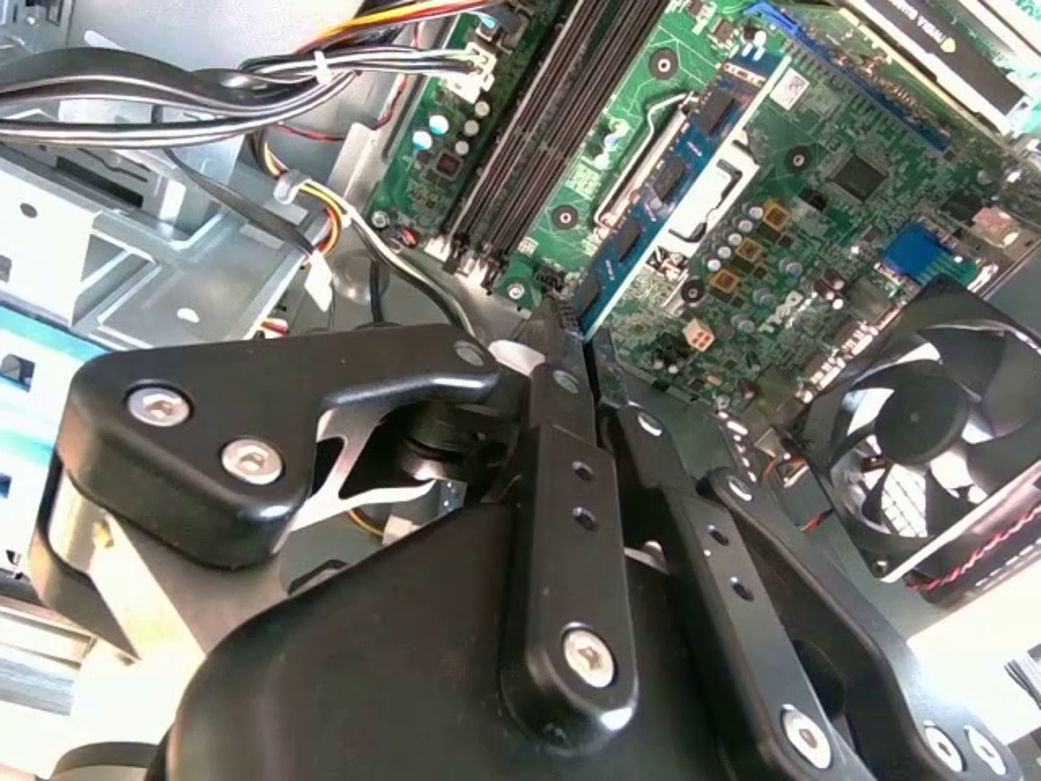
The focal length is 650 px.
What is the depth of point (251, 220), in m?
0.231
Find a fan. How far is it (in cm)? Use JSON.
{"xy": [936, 430], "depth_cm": 23.4}
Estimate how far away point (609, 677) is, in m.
0.065
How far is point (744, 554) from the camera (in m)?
0.094
